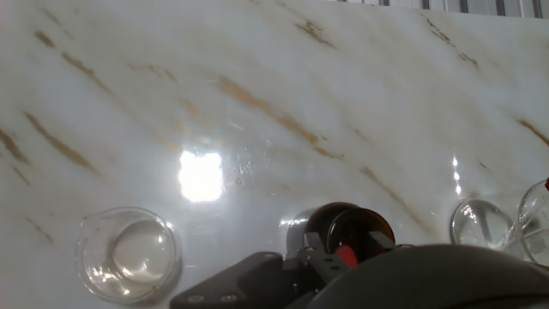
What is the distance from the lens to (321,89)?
0.364 metres

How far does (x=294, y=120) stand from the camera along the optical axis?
1.159 feet

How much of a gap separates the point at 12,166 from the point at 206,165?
150 mm

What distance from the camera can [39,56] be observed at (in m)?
0.327

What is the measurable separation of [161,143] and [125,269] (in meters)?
0.104

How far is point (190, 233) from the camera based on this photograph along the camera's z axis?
1.045 ft

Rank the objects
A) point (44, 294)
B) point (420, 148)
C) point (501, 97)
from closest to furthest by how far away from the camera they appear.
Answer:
1. point (44, 294)
2. point (420, 148)
3. point (501, 97)

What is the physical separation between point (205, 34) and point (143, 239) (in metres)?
0.188

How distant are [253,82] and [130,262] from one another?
7.20 inches

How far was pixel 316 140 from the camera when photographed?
0.353 meters

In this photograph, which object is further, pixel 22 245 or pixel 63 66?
pixel 63 66

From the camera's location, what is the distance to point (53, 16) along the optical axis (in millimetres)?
335

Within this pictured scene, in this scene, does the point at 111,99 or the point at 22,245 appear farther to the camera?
the point at 111,99

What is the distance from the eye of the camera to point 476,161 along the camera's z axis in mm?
376

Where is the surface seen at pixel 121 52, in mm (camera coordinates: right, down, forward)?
(-138, -90, 339)

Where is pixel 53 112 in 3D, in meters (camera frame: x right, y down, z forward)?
(-0.186, -0.035, 0.320)

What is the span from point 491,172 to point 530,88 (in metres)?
0.106

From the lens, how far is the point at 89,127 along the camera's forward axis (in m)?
0.322

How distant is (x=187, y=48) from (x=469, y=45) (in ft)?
0.931

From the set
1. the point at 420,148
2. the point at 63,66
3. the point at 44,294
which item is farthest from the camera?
the point at 420,148

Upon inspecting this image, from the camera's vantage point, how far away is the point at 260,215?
1.085ft

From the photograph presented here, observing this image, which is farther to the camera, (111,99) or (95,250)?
(111,99)

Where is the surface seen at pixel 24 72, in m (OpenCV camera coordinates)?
(-0.212, -0.069, 0.322)
